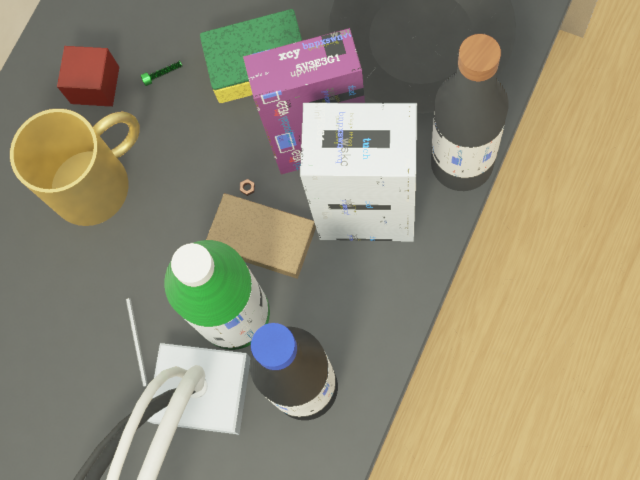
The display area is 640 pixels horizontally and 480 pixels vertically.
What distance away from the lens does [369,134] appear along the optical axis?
2.507ft

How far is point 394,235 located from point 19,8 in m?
0.730

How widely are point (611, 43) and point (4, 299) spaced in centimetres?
125.9

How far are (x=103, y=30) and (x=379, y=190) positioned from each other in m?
0.394

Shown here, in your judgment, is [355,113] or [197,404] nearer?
[355,113]

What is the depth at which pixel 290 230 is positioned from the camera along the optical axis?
0.922 metres

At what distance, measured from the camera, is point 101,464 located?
0.762 metres

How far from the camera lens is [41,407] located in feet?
3.009

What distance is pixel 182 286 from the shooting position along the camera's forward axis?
765 millimetres

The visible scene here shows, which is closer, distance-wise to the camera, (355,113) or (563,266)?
(355,113)

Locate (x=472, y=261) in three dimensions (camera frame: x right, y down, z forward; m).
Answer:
(0.263, 0.037, 1.713)

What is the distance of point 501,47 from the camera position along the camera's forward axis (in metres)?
0.955

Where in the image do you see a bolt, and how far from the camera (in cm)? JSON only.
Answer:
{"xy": [160, 73], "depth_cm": 99.0}

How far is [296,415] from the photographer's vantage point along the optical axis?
2.790 feet

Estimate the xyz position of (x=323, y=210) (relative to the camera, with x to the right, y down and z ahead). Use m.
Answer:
(0.003, -0.025, 0.846)

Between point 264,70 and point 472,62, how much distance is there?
169 millimetres

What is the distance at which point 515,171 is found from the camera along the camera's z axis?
1750 mm

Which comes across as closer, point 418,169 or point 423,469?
point 418,169
